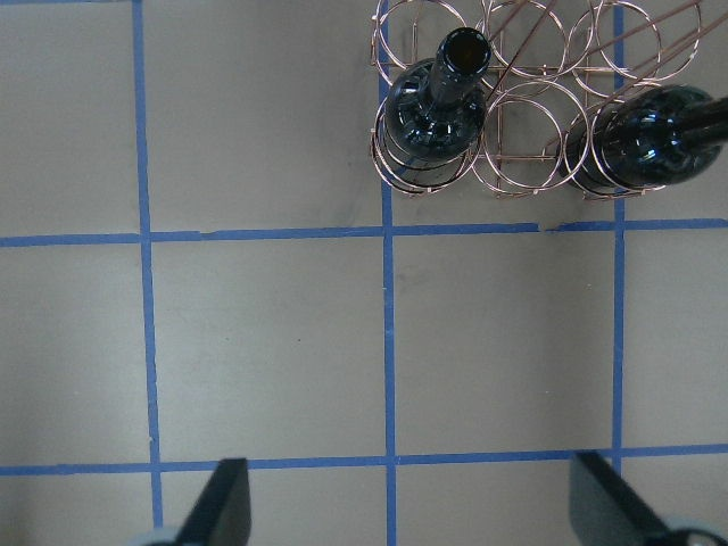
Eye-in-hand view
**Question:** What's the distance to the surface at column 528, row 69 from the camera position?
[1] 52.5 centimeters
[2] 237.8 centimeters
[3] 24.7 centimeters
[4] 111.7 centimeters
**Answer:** 1

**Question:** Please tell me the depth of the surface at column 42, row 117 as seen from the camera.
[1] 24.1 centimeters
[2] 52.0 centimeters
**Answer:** 2

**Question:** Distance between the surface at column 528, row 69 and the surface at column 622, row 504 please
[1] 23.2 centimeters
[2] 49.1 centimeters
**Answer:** 2

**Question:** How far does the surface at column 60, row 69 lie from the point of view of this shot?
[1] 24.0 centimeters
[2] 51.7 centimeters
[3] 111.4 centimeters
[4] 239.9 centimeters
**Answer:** 2

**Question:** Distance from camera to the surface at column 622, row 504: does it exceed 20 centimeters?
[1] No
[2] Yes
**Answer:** 1

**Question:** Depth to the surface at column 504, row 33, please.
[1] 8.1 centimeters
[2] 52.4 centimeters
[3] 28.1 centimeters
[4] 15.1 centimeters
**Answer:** 2

